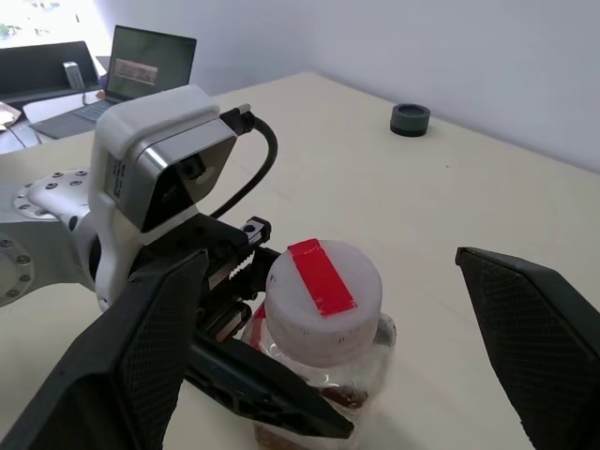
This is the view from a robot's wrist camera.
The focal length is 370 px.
So how far away from us is the white cap near <324, 300> in this picture? Answer: 0.120 m
So how far away from us is the spot at pixel <138, 261> in this picture? Answer: 0.161 m
So how far away from us is the spot at pixel <491, 257> in this picture? Answer: 0.089 m
So how far away from us is the spot at pixel <352, 263> in this picture? Answer: 0.132 m
So how far away from us is the spot at pixel <528, 308> in this picture? Answer: 0.073 m
So how far away from us is the spot at pixel <177, 192> in this picture? Answer: 0.139 m
Please report the distance between the lens and the spot at pixel <396, 430>. Answer: 0.258 m
The spot at pixel <528, 308> from the spot at pixel <396, 430>, distance? Answer: 0.227 m
